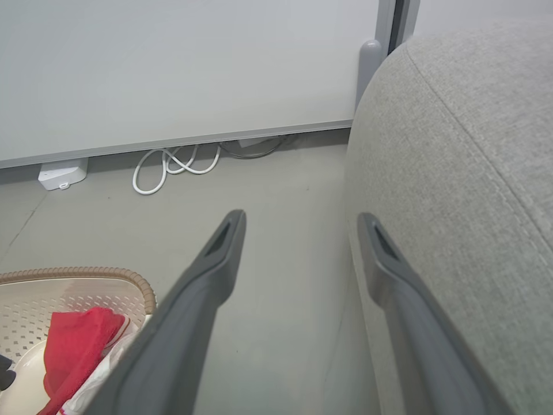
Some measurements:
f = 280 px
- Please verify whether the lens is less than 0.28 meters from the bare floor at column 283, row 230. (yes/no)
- No.
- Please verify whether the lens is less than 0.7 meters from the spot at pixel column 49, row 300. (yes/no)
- Yes.
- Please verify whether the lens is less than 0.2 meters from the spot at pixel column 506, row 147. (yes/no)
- Yes.
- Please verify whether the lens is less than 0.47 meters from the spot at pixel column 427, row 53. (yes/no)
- Yes.
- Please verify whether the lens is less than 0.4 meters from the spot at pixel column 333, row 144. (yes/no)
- No.
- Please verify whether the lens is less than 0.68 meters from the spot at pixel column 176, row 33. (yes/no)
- Yes.
